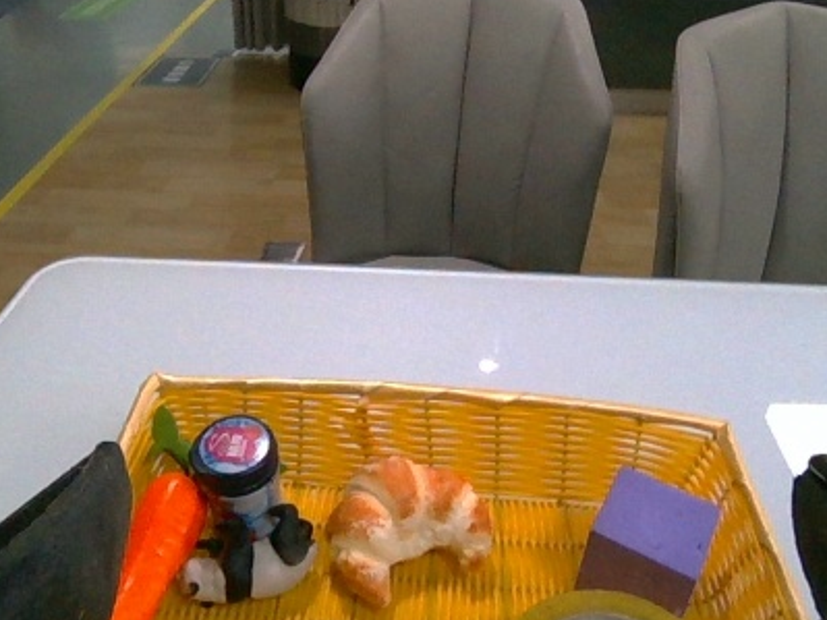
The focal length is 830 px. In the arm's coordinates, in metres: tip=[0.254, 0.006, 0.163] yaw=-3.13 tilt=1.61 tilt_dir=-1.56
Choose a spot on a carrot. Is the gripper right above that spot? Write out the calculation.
Carrot: at (148, 573)
Spot straight below the gripper: below the picture
Gap right in the picture ≈ -0.120 m
Gap up in the picture ≈ 0.236 m
Picture right, in the arm's axes = (cos(yaw), sin(yaw)) = (cos(-3.13), sin(-3.13)) = (-1.000, -0.012)
Picture up, in the arm's axes = (-sin(yaw), cos(yaw)) = (0.012, -1.000)
Move = gap right × picture right + gap up × picture up = -0.120 × (-1.000, -0.012) + 0.236 × (0.012, -1.000) = (0.123, -0.235) m
New position = tip + move = (0.254, 0.006) + (0.123, -0.235) = (0.377, -0.229) m
Distance to move = √(0.123² + (-0.235)²) = 0.265 m
Lined up (within 0.02 m)? 0.265 ≥ 0.02, so no
